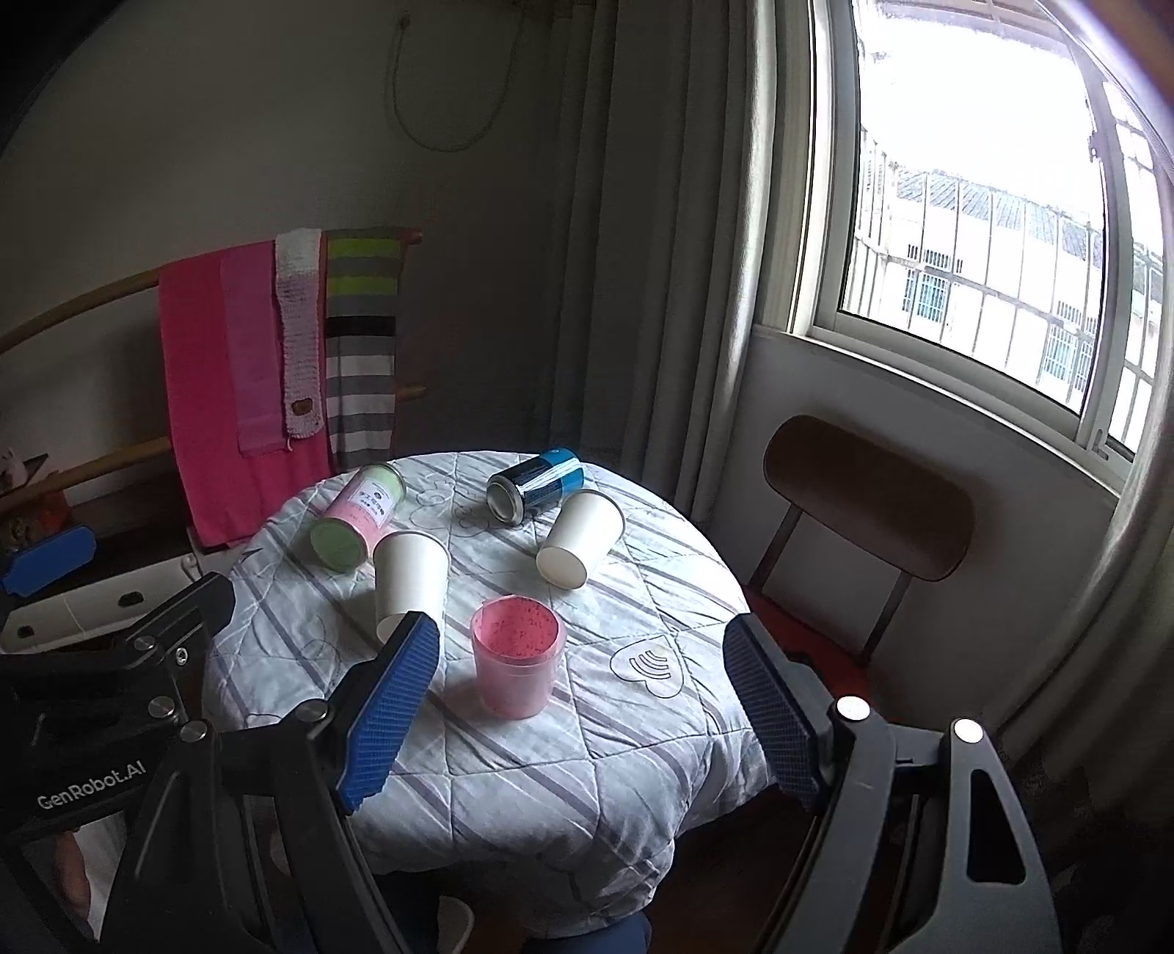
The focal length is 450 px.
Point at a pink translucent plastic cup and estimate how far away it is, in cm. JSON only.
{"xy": [519, 637], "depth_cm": 30.4}
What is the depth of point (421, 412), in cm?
150.4
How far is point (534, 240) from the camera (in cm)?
145.4
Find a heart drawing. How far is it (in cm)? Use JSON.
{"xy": [650, 664], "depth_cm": 35.0}
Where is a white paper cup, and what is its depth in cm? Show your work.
Pixel: (588, 525)
Edge pixels: (546, 579), (607, 497)
Span in the image = √((607 - 546)² + (579 - 497)²) = 102 px
Physical span ≈ 10.2 cm
Distance = focal length × physical span / span in the image = 450 × 10.2 / 102 = 45.0 cm
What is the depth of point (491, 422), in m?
1.677
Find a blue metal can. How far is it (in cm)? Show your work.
Pixel: (536, 485)
Edge pixels: (490, 508), (579, 461)
Span in the image = √((579 - 490)² + (508 - 461)²) = 101 px
Physical span ≈ 12.2 cm
Distance = focal length × physical span / span in the image = 450 × 12.2 / 101 = 54.4 cm
